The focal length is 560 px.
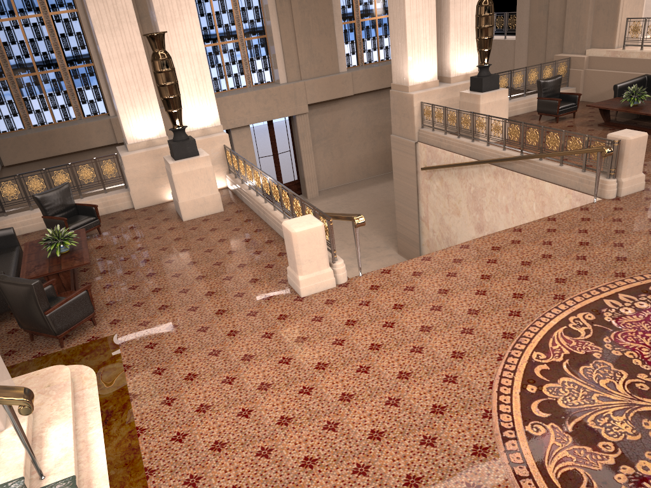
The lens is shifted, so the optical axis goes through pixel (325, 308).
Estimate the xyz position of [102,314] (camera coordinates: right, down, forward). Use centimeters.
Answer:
(-267, 8, 670)

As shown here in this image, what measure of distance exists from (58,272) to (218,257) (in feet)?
6.65

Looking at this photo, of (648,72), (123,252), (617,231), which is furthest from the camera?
(648,72)

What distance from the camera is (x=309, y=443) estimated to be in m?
4.36

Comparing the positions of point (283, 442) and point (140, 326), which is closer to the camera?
point (283, 442)

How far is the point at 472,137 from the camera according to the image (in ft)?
34.0

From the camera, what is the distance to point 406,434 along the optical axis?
431cm

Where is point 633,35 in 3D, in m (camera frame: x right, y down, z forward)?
(6.90, -6.12, 12.55)

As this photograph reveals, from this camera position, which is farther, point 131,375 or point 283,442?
point 131,375

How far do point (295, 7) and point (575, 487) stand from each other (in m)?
16.4

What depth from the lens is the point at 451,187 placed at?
444 inches

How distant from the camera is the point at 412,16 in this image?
36.4ft

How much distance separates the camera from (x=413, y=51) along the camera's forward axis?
11.4m

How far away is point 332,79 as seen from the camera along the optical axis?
1742 cm

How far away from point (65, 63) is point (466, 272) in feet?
45.6

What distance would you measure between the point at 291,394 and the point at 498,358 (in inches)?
73.6

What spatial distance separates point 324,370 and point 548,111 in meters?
9.44

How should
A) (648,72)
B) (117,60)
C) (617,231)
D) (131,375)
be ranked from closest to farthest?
(131,375) < (617,231) < (117,60) < (648,72)

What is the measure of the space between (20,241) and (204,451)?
694 centimetres

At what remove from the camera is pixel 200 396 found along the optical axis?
16.6 feet

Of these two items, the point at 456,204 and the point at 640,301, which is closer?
the point at 640,301

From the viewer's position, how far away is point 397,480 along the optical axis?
3930 mm

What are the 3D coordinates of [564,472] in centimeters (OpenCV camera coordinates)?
(163, 112, 382)
